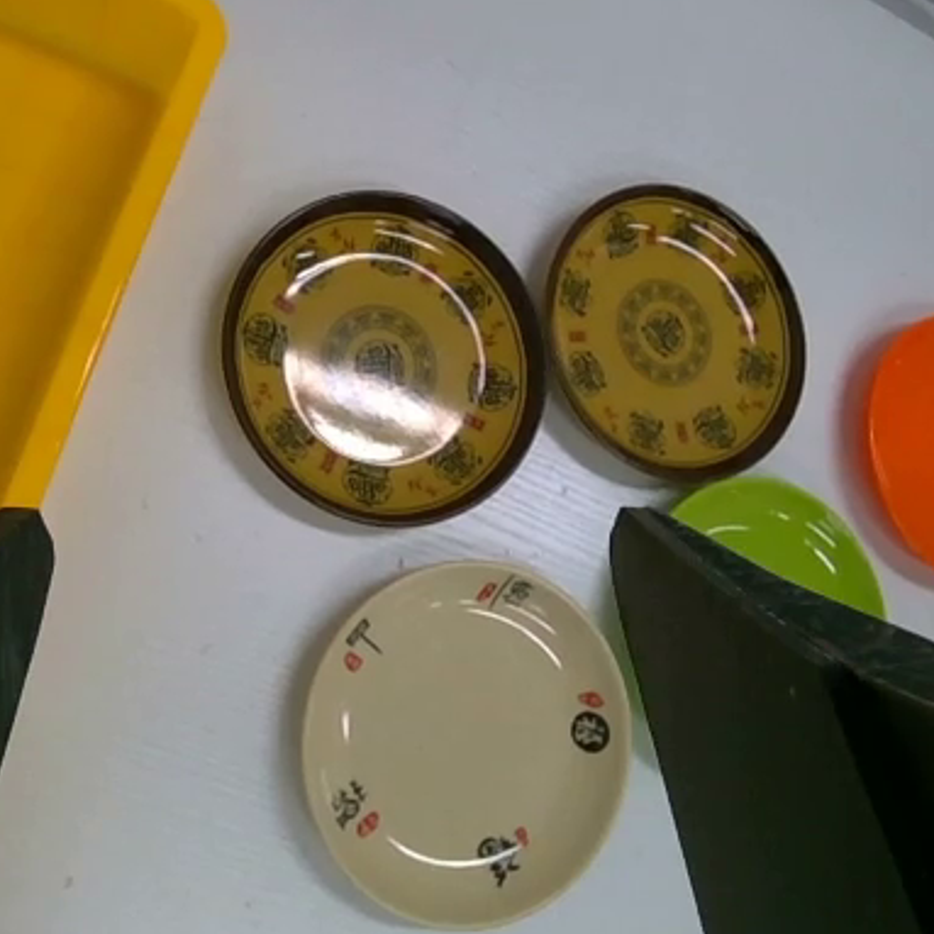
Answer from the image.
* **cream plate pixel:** (467,745)
